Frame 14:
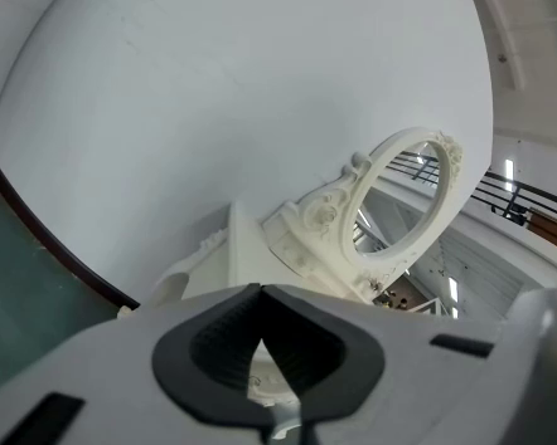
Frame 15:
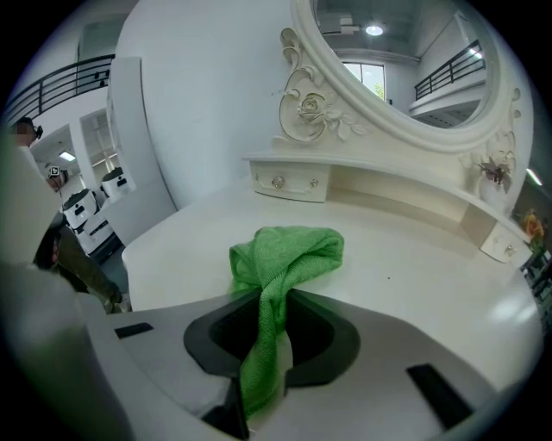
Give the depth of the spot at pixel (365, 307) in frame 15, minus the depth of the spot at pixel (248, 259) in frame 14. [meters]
-0.295

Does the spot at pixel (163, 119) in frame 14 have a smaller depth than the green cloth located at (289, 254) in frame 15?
No.

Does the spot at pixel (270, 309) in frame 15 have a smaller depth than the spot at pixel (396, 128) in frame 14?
Yes.

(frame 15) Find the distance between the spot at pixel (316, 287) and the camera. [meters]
0.119

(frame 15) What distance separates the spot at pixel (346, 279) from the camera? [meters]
0.120

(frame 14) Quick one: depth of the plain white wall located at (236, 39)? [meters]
0.362

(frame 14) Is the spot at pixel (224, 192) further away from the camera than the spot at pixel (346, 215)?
No.

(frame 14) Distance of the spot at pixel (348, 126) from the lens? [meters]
0.557

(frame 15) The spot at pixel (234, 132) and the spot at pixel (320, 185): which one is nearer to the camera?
spot at pixel (320, 185)

